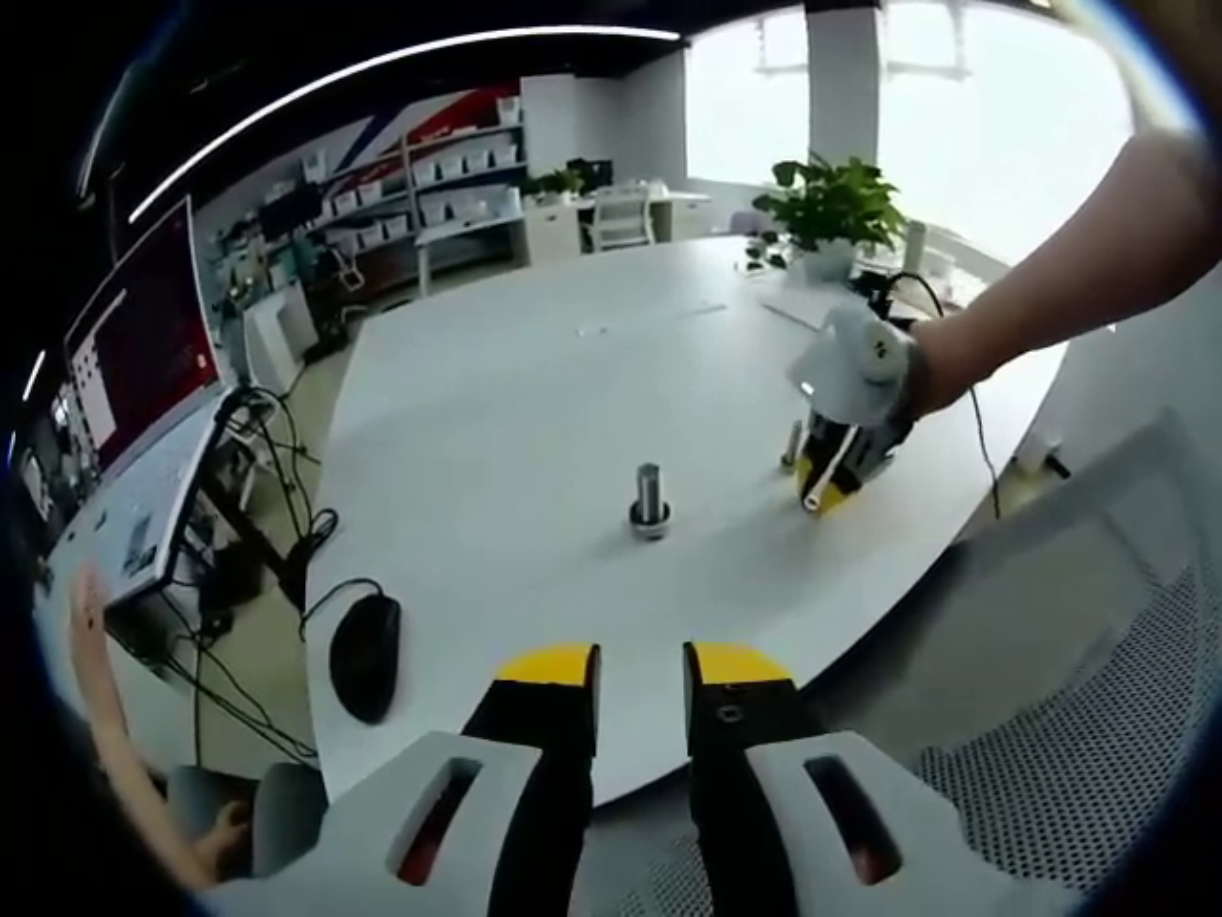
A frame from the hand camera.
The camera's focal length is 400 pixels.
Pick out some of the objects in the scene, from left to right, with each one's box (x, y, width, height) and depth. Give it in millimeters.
- white desk: [307, 239, 757, 565]; 444 mm
- black computer mouse: [330, 594, 71, 130]; 248 mm
- white desk: [416, 191, 294, 105]; 3057 mm
- green potted plant: [521, 168, 61, 36]; 2827 mm
- white chair: [590, 185, 65, 67]; 2872 mm
- metal bolt: [636, 464, 28, 61]; 313 mm
- green potted plant: [747, 153, 156, 130]; 810 mm

